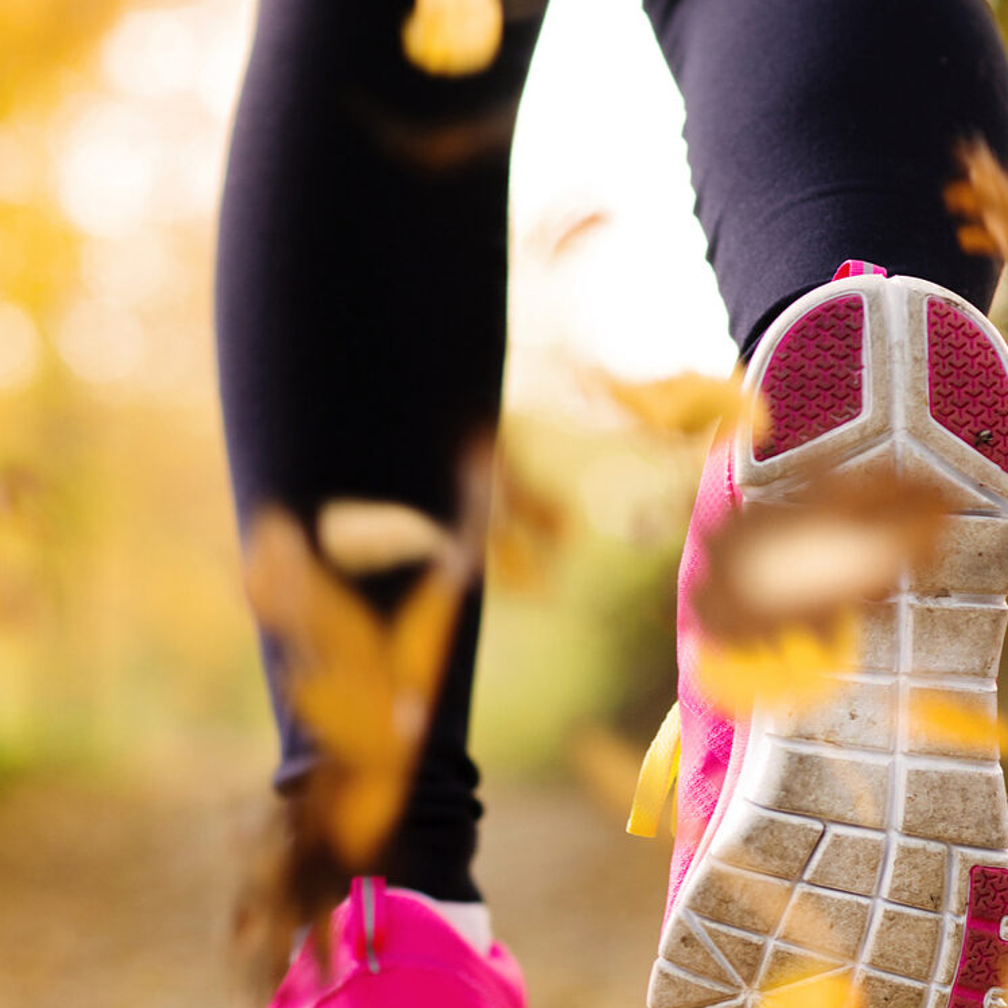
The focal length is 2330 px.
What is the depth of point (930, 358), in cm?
58.5
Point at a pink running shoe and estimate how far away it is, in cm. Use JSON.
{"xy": [851, 771], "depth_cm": 58.2}
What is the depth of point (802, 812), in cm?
58.2
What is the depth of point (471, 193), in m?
0.691
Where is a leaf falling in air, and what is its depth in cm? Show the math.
Pixel: (355, 677)
Edges: (295, 521), (378, 848)
Apparent size = √((378 − 295)² + (848 − 521)²) = 337 px
Actual size ≈ 8.7 cm
Distance = focal length × actual size / apparent size = 2330 × 8.7 / 337 = 60.2 cm
